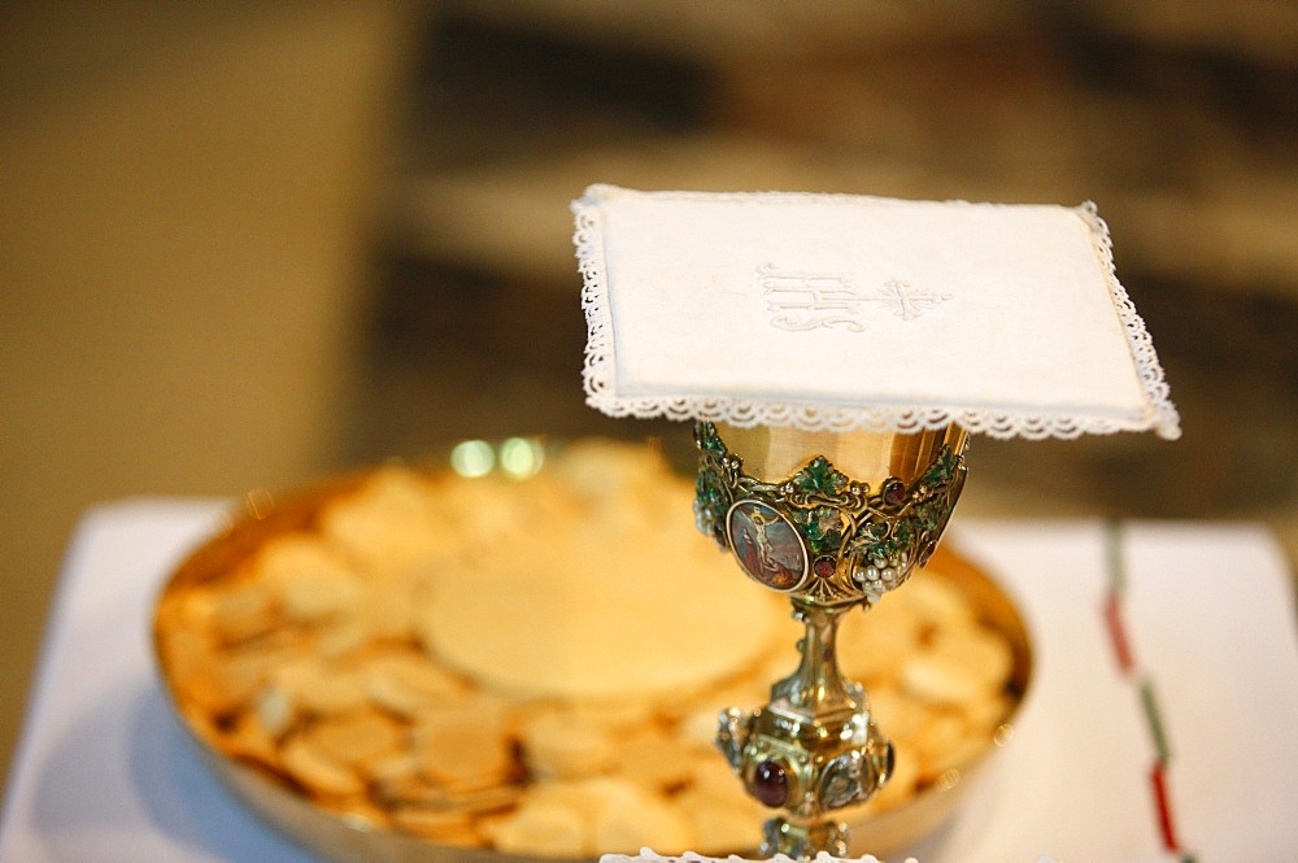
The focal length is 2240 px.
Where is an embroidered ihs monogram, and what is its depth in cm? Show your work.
Position in the image: (835, 299)
Opposite edges: (765, 293), (949, 299)
Apparent size = sqrt((949 - 765)^2 + (299 - 293)^2) = 184 px
Real size ≈ 5.1 cm
Distance from the camera = focal length * real size / apparent size = 2240 * 5.1 / 184 = 62.1 cm
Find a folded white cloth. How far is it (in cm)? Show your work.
Position in the image: (865, 316)
Opposite edges: (584, 290), (1150, 341)
Apparent size = sqrt((1150 - 584)^2 + (341 - 290)^2) = 568 px
Real size ≈ 15.7 cm
Distance from the camera = focal length * real size / apparent size = 2240 * 15.7 / 568 = 61.9 cm
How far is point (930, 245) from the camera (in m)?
0.655
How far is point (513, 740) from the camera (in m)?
0.808
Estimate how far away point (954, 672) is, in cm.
84.7
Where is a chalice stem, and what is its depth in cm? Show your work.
Position in the image: (819, 668)
Opposite edges: (818, 605), (820, 719)
Apparent size = sqrt((820 - 818)^2 + (719 - 605)^2) = 114 px
Real size ≈ 3.5 cm
Distance from the camera = focal length * real size / apparent size = 2240 * 3.5 / 114 = 68.8 cm
